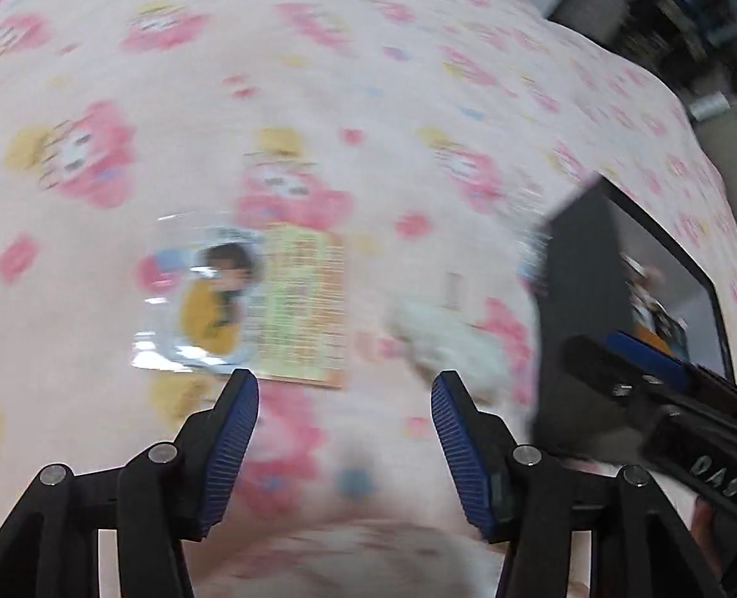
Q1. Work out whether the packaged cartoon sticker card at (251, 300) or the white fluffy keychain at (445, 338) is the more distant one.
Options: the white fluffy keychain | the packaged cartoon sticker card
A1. the white fluffy keychain

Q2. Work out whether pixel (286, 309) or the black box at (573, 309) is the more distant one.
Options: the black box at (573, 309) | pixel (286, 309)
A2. the black box at (573, 309)

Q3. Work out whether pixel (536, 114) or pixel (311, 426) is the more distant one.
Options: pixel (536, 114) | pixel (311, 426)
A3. pixel (536, 114)

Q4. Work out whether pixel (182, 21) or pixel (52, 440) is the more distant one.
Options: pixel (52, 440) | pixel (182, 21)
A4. pixel (182, 21)

